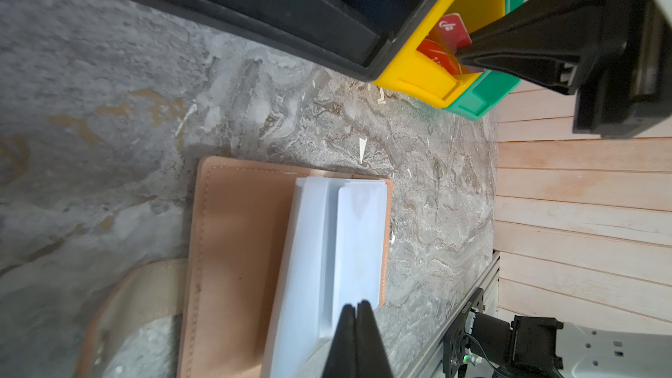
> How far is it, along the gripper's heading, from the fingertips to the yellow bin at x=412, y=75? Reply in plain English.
To be level with the yellow bin at x=412, y=75, the gripper must still advance 4.8 inches.
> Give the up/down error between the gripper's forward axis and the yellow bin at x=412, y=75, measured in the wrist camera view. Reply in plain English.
According to the wrist camera, the yellow bin at x=412, y=75 sits relative to the claw's center line at 2.5 inches up.
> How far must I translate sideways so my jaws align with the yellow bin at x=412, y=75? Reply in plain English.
I need to move sideways to line up with the yellow bin at x=412, y=75, and the move is 1.5 inches to the right.
